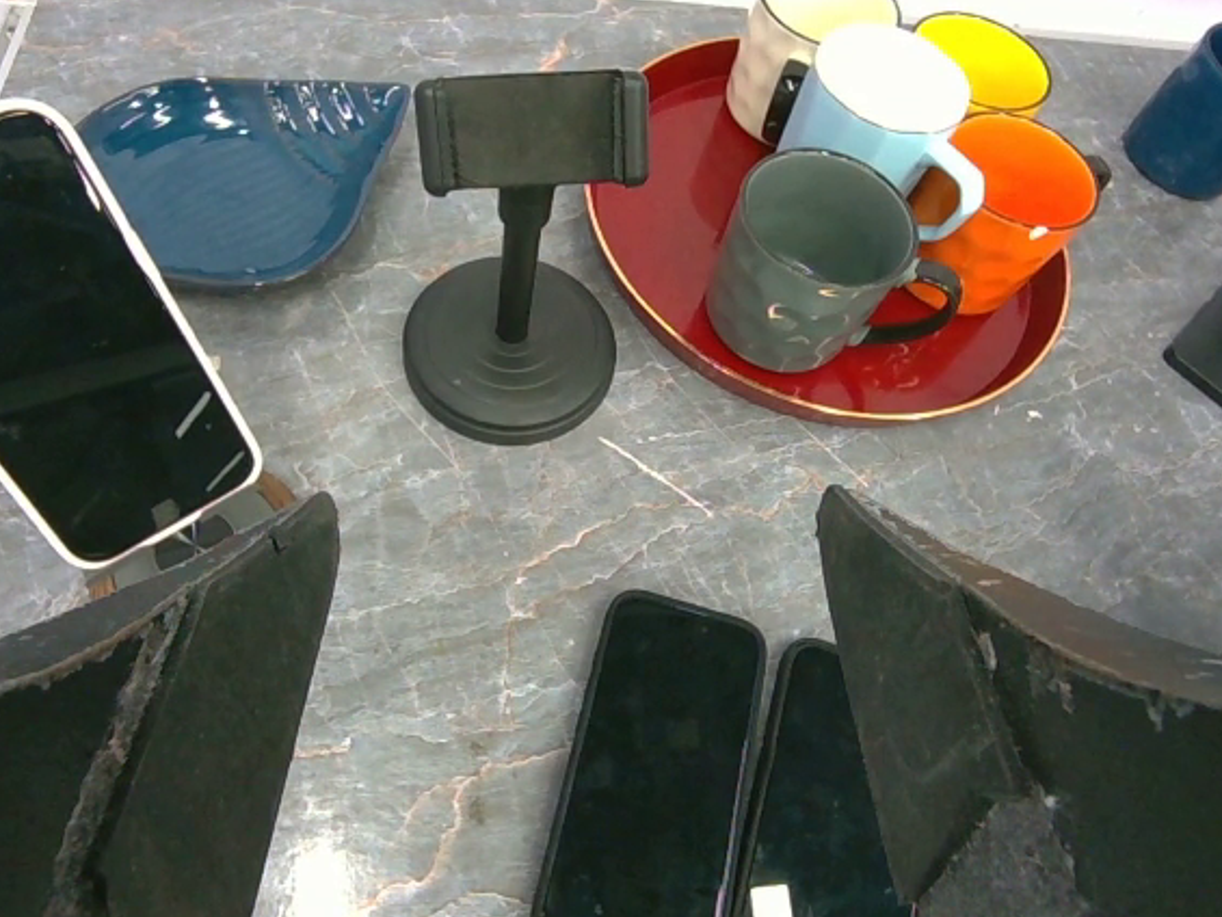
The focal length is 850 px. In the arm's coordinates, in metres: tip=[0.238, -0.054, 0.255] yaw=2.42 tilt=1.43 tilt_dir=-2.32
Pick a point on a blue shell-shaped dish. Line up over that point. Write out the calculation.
Blue shell-shaped dish: at (241, 178)
Where the gripper would land: (505, 752)
Error right in the picture ≈ -0.164 m
Error up in the picture ≈ 0.297 m
Picture right, in the arm's axes = (cos(yaw), sin(yaw)) = (cos(2.42), sin(2.42)) = (-0.751, 0.661)
Picture up, in the arm's axes = (-sin(yaw), cos(yaw)) = (-0.661, -0.751)
Move = error right × picture right + error up × picture up = -0.164 × (-0.751, 0.661) + 0.297 × (-0.661, -0.751) = (-0.073, -0.331) m
New position = tip + move = (0.238, -0.054) + (-0.073, -0.331) = (0.165, -0.385) m
Distance to move = √((-0.073)² + (-0.331)²) = 0.339 m
Already lined up (within 0.02 m)? 0.339 ≥ 0.02, so no
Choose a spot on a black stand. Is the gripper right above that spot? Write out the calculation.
Black stand: at (505, 338)
Where the gripper would land: (505, 752)
Error right in the picture ≈ -0.010 m
Error up in the picture ≈ 0.195 m
Picture right, in the arm's axes = (cos(yaw), sin(yaw)) = (cos(2.42), sin(2.42)) = (-0.751, 0.661)
Picture up, in the arm's axes = (-sin(yaw), cos(yaw)) = (-0.661, -0.751)
Move = error right × picture right + error up × picture up = -0.010 × (-0.751, 0.661) + 0.195 × (-0.661, -0.751) = (-0.121, -0.153) m
New position = tip + move = (0.238, -0.054) + (-0.121, -0.153) = (0.117, -0.207) m
Distance to move = √((-0.121)² + (-0.153)²) = 0.195 m
Lined up (within 0.02 m)? 0.195 ≥ 0.02, so no
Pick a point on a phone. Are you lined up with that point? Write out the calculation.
Phone: at (35, 319)
Where the gripper would land: (505, 752)
Error right in the picture ≈ -0.163 m
Error up in the picture ≈ 0.103 m
Picture right, in the arm's axes = (cos(yaw), sin(yaw)) = (cos(2.42), sin(2.42)) = (-0.751, 0.661)
Picture up, in the arm's axes = (-sin(yaw), cos(yaw)) = (-0.661, -0.751)
Move = error right × picture right + error up × picture up = -0.163 × (-0.751, 0.661) + 0.103 × (-0.661, -0.751) = (0.054, -0.185) m
New position = tip + move = (0.238, -0.054) + (0.054, -0.185) = (0.292, -0.239) m
Distance to move = √(0.054² + (-0.185)²) = 0.193 m
Lined up (within 0.02 m)? 0.193 ≥ 0.02, so no
